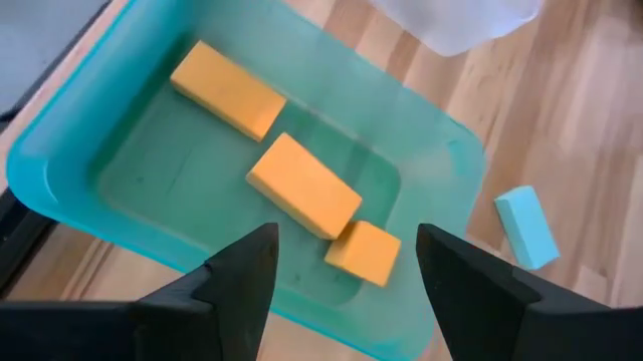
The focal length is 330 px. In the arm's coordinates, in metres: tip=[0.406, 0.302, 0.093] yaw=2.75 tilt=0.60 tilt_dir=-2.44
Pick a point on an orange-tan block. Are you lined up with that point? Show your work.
Orange-tan block: pixel (365, 250)
Going straight down, the gripper lands at: (293, 241)
Gap right in the picture ≈ 0.036 m
Gap up in the picture ≈ -0.004 m
Picture right, in the arm's axes = (cos(yaw), sin(yaw)) = (cos(2.75), sin(2.75)) = (-0.924, 0.382)
Picture up, in the arm's axes = (-sin(yaw), cos(yaw)) = (-0.382, -0.924)
Move = gap right × picture right + gap up × picture up = 0.036 × (-0.924, 0.382) + (-0.004) × (-0.382, -0.924) = (-0.032, 0.017) m
New position = tip + move = (0.406, 0.302) + (-0.032, 0.017) = (0.374, 0.319) m
Length of the move = √((-0.032)² + 0.017²) = 0.036 m
Lined up (within 0.02 m)? 0.036 ≥ 0.02, so no
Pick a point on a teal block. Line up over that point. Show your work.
Teal block: pixel (518, 209)
Going straight down, the gripper lands at: (293, 241)
Gap right in the picture ≈ 0.176 m
Gap up in the picture ≈ 0.024 m
Picture right, in the arm's axes = (cos(yaw), sin(yaw)) = (cos(2.75), sin(2.75)) = (-0.924, 0.382)
Picture up, in the arm's axes = (-sin(yaw), cos(yaw)) = (-0.382, -0.924)
Move = gap right × picture right + gap up × picture up = 0.176 × (-0.924, 0.382) + 0.024 × (-0.382, -0.924) = (-0.172, 0.045) m
New position = tip + move = (0.406, 0.302) + (-0.172, 0.045) = (0.234, 0.347) m
Length of the move = √((-0.172)² + 0.045²) = 0.178 m
Lined up already (within 0.02 m)? 0.178 ≥ 0.02, so no
